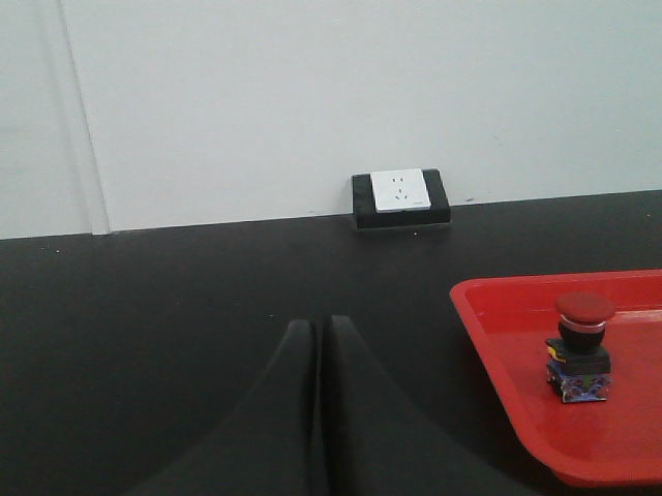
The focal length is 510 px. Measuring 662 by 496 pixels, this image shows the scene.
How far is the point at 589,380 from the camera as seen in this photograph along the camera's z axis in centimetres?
38.0

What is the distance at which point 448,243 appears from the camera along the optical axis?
728 mm

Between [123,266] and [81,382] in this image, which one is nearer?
[81,382]

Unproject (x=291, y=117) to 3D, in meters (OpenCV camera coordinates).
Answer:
(-0.050, -0.181, 0.849)

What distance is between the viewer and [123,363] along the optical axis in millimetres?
496

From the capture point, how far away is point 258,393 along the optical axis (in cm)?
8.4

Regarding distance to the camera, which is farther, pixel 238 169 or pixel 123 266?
pixel 238 169

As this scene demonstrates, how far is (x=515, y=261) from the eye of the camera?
652mm

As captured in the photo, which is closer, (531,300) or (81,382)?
(81,382)

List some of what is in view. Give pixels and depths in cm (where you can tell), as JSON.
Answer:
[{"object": "socket", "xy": [400, 195], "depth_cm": 82.3}, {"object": "tray", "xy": [486, 315]}, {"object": "red-capped switch", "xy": [579, 346], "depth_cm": 37.5}]

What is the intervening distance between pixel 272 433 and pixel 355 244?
681 millimetres

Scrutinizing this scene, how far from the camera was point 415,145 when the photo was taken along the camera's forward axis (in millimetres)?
867

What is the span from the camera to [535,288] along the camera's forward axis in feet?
1.696

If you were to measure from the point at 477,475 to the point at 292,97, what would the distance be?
81.5 centimetres

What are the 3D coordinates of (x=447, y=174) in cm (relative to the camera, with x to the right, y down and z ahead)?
(21.7, -9.0, 88.4)

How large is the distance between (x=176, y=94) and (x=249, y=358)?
1.688ft

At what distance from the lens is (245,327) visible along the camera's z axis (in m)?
0.544

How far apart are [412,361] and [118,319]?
1.108ft
